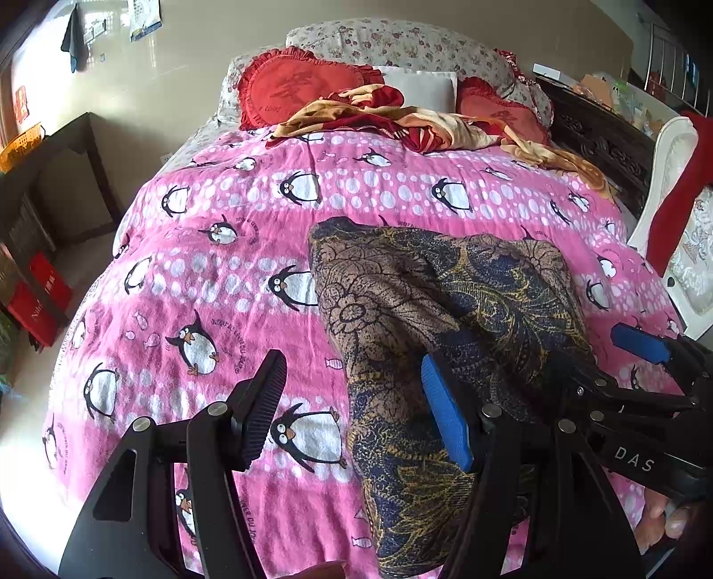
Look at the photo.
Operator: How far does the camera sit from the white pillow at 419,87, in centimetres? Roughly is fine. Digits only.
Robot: 66
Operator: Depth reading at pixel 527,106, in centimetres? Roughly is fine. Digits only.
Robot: 77
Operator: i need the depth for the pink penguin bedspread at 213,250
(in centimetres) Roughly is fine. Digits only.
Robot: 26
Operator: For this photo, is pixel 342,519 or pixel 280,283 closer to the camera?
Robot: pixel 342,519
